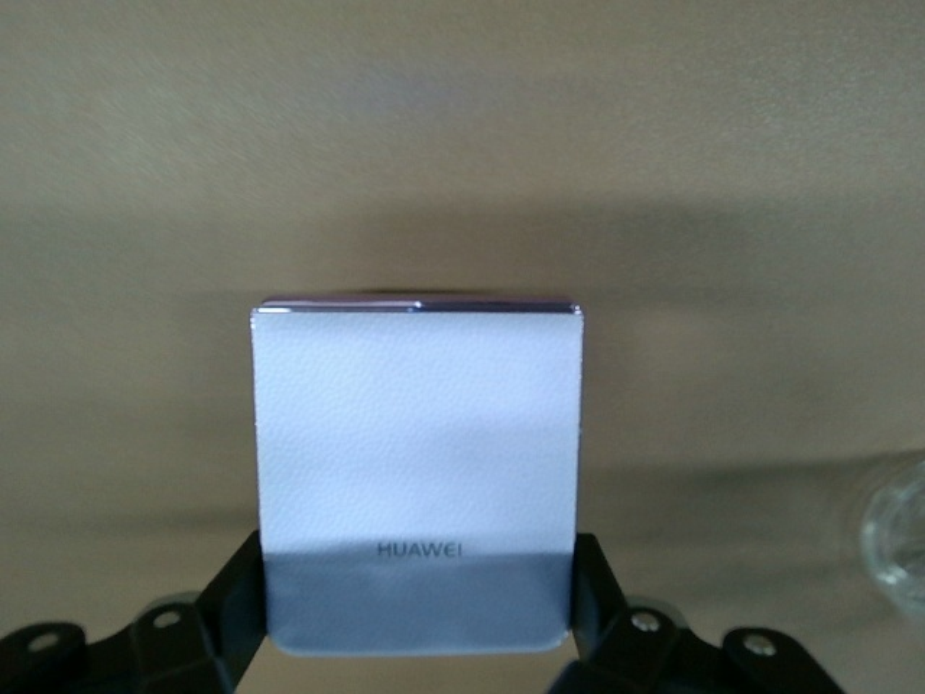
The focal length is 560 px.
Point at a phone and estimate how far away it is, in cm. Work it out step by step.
Position in the image: (419, 418)
Edges: (417, 297), (417, 654)
Span in the image = 654 − 297 = 357 px
Real span ≈ 8.4 cm
Depth = focal length × real span ÷ span in the image = 560 × 8.4 ÷ 357 = 13.2 cm
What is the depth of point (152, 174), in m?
0.149
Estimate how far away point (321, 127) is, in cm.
14.7
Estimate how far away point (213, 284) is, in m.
0.158
